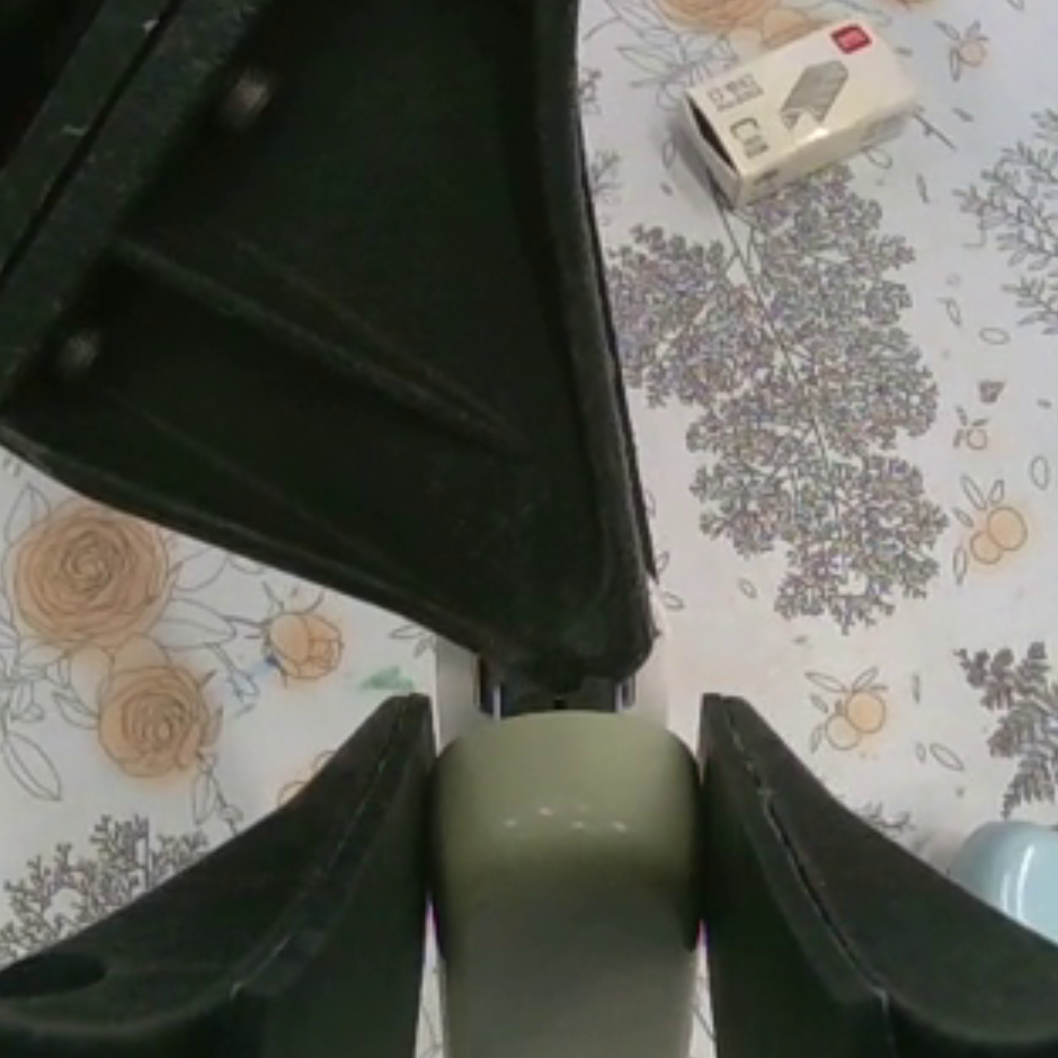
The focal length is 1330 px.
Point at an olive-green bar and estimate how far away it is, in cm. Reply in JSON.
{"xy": [566, 1032], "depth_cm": 13.2}
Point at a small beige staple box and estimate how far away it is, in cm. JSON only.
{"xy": [796, 103], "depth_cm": 34.4}
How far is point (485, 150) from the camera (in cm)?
12.3
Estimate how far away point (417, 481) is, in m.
0.141
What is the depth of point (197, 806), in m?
0.312
